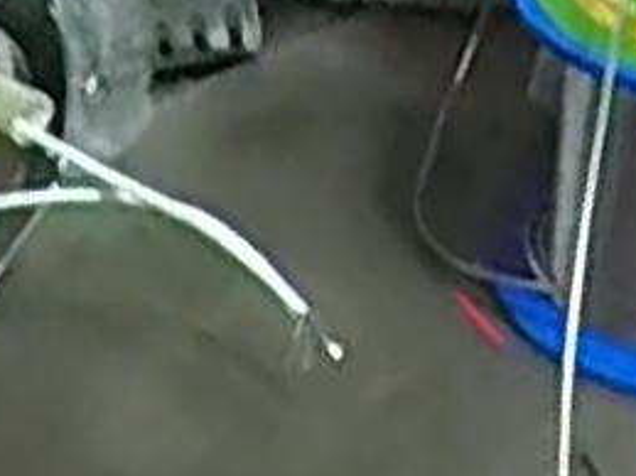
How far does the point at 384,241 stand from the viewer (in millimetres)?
353

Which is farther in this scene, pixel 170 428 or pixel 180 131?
pixel 180 131

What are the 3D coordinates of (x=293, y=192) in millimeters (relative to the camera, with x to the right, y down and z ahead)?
(-5, -9, 367)

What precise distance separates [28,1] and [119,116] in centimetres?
5.9

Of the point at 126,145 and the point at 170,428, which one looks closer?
the point at 170,428

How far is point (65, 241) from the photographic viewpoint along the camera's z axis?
0.360m

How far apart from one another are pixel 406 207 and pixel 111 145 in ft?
0.199

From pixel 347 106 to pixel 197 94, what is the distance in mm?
31

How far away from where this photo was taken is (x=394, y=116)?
38.9cm

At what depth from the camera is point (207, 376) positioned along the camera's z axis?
13.21 inches

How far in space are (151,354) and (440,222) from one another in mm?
60

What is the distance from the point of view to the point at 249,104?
394mm

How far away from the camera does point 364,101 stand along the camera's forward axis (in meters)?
0.394

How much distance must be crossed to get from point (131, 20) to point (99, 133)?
2.8 cm

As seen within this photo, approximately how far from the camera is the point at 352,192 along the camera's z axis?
368 mm

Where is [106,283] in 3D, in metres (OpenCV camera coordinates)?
(-0.039, 0.008, 0.354)

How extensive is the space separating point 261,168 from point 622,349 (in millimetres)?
83

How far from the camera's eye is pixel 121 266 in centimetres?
35.7

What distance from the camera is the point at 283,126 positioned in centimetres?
38.8

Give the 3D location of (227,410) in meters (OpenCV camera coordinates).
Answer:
(-0.016, 0.030, 0.328)
